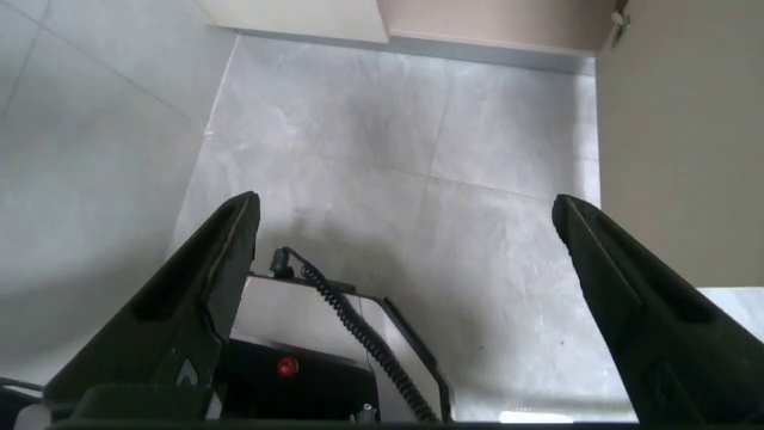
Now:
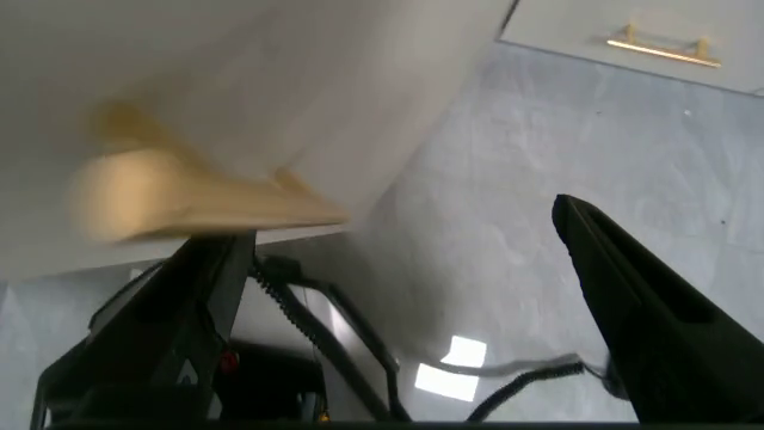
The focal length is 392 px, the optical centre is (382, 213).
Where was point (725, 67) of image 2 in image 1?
out of view
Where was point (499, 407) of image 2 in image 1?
out of view
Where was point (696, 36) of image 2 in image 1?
out of view
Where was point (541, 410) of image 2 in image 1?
out of view
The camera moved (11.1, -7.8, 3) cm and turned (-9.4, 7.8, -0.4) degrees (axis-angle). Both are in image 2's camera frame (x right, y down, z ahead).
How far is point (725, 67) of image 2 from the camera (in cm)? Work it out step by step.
Same point in image 1: out of view, so can't triangulate
Estimated depth ≈ 60.3 cm
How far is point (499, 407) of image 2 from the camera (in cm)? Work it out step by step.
Same point in image 1: out of view, so can't triangulate
Estimated depth ≈ 71.8 cm
